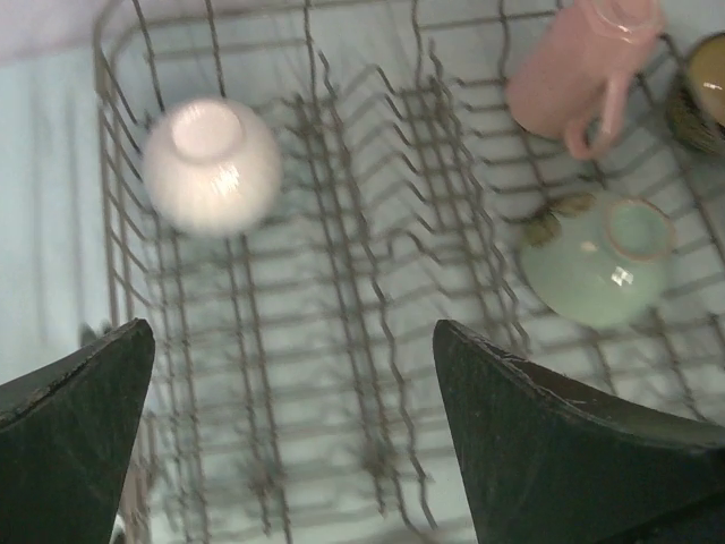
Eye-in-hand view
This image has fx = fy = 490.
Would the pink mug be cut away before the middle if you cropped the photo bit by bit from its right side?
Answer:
Yes
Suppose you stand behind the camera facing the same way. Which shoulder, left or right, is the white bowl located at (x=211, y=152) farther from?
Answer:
Right
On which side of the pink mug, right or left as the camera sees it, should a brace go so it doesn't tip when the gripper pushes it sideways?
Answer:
Right
